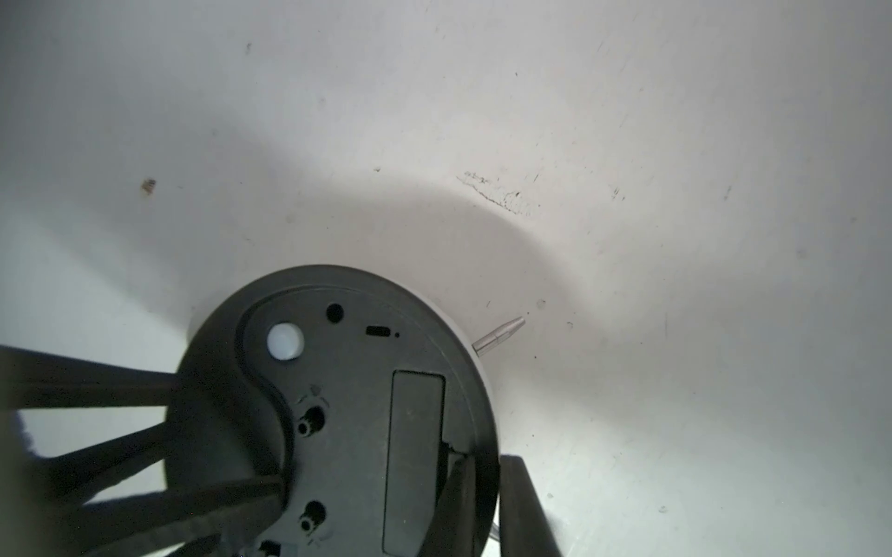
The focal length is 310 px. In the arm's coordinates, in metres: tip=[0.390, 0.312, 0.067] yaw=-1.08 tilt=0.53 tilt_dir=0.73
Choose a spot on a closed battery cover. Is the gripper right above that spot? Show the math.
Closed battery cover: pixel (415, 458)
Spot straight below the gripper: (473, 406)
Error right in the picture ≈ -0.014 m
Error up in the picture ≈ -0.001 m
Picture right, in the arm's axes = (cos(yaw), sin(yaw)) = (cos(-1.08), sin(-1.08)) = (0.471, -0.882)
Picture up, in the arm's axes = (-sin(yaw), cos(yaw)) = (0.882, 0.471)
Move = error right * picture right + error up * picture up = -0.014 * (0.471, -0.882) + (-0.001) * (0.882, 0.471) = (-0.007, 0.012) m
Target = tip + move = (0.390, 0.312) + (-0.007, 0.012) = (0.383, 0.324) m
Length of the move = sqrt((-0.007)^2 + 0.012^2) = 0.014 m
Lined up (within 0.02 m)? 0.014 < 0.02, so yes
